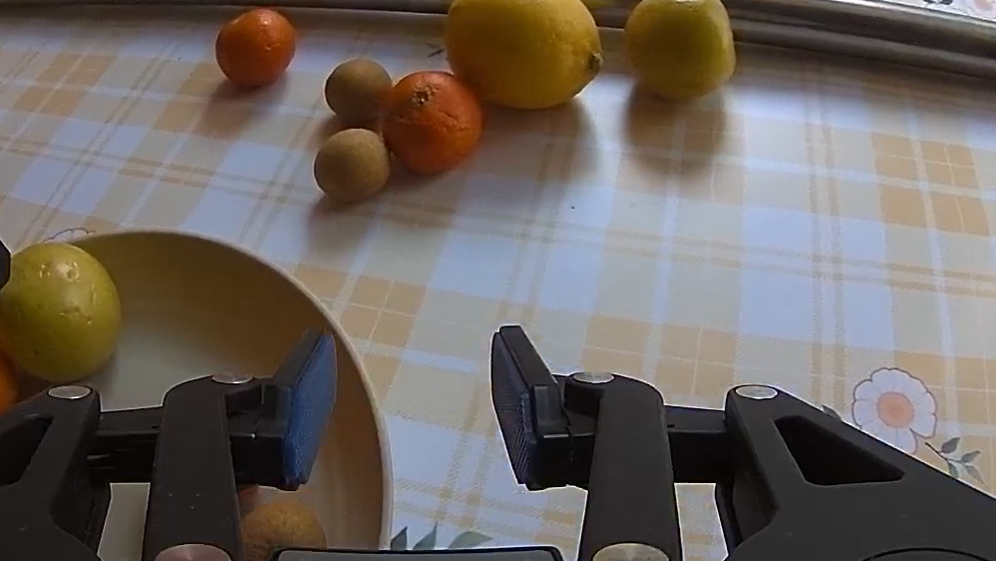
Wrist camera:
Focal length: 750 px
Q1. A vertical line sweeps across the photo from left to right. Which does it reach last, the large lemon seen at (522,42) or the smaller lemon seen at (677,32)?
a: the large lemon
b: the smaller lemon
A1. b: the smaller lemon

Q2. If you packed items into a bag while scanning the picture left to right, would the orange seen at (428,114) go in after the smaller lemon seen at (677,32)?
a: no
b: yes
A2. a: no

